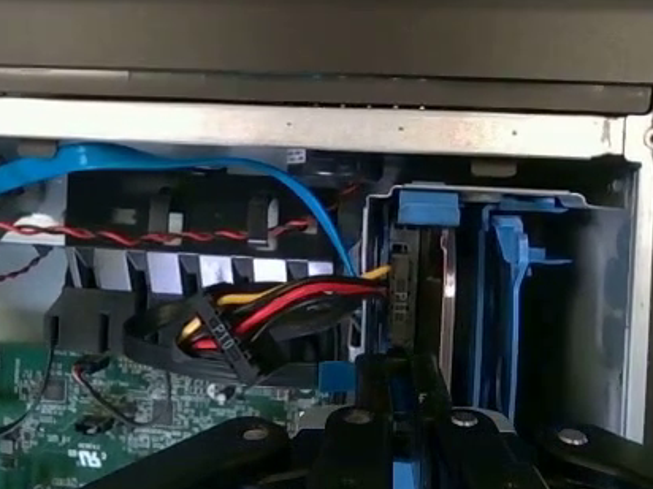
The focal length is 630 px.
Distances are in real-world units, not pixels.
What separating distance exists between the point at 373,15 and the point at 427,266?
2.75 inches

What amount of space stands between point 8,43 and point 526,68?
13.5cm

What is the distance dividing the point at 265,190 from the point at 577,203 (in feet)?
0.348

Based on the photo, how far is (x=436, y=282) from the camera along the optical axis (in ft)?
0.580

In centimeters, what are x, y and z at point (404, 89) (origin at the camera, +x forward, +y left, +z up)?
(15.3, -2.0, 3.9)

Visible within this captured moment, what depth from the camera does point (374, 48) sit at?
15.2cm

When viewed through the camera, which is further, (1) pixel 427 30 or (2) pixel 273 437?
(1) pixel 427 30

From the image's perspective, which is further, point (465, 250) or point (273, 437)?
point (465, 250)

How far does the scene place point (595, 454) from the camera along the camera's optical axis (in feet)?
0.315

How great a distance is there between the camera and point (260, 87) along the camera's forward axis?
0.158m

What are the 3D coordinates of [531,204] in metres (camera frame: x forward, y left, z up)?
(0.188, -0.063, 0.012)

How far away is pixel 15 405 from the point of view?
34.0 cm

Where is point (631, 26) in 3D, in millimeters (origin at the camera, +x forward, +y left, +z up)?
(145, -74, 53)

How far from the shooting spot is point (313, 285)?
170 mm

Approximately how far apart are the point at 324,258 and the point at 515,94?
0.328ft

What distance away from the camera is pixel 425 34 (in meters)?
0.151

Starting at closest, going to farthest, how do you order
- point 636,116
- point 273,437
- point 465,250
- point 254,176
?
point 273,437 < point 636,116 < point 465,250 < point 254,176

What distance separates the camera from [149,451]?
13.05 inches

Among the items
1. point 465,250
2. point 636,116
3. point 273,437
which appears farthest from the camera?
point 465,250

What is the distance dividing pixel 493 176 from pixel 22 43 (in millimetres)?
131

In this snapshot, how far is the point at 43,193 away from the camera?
240mm

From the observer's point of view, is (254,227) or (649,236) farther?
(254,227)

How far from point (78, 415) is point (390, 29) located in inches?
10.83
